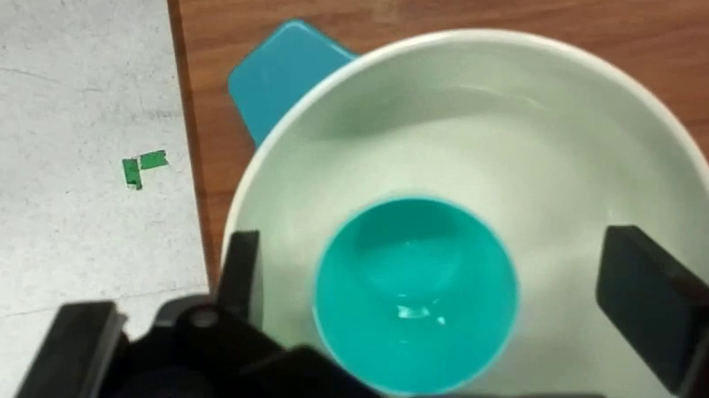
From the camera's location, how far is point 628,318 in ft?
0.511

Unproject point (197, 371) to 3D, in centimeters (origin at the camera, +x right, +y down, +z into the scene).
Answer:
(-2.6, 2.9, 10.7)

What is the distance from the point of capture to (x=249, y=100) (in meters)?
0.169

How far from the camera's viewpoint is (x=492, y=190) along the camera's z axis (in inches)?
7.69

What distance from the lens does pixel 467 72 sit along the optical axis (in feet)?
0.574

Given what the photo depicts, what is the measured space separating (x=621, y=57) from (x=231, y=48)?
0.426 feet

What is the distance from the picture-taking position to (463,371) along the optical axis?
0.160 m

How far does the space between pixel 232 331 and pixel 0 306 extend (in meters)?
1.071

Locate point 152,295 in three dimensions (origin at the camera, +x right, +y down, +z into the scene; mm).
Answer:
(-316, 151, 1002)

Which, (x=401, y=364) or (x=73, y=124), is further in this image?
(x=73, y=124)

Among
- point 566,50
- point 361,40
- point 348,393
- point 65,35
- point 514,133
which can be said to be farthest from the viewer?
point 65,35

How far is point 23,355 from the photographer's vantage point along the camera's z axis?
1.024 meters

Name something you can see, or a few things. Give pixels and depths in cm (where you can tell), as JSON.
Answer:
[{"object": "cup", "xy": [415, 291]}, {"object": "pot", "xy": [668, 132], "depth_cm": 15.8}]

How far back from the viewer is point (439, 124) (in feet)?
0.625

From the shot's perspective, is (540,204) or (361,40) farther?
(361,40)

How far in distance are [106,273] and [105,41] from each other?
0.361m

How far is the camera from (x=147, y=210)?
0.989 metres

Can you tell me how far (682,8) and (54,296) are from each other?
3.321ft
